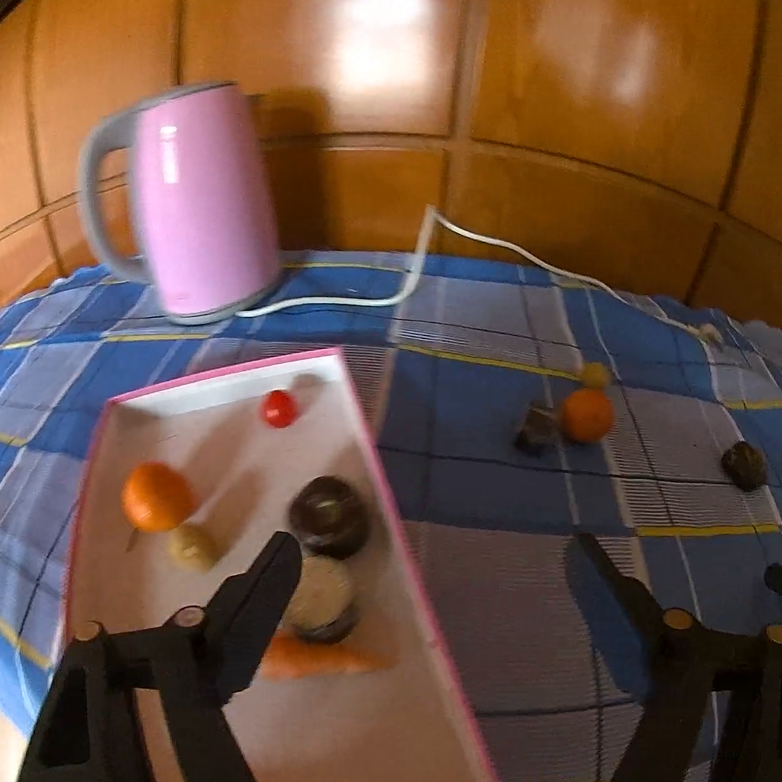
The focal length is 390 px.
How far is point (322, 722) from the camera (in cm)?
13.4
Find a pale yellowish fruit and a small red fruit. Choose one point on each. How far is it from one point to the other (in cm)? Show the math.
Pale yellowish fruit: at (192, 547), depth ≈ 16.5 cm
Small red fruit: at (279, 409), depth ≈ 23.8 cm
Difference across the image ≈ 7.6 cm
Depth difference = 23.8 - 16.5 = 7.3 cm
Straight-line distance = √(difference across the image² + depth difference²) = √(7.6² + 7.3²) = 10.5 cm
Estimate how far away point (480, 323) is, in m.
0.371
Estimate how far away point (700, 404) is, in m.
0.329
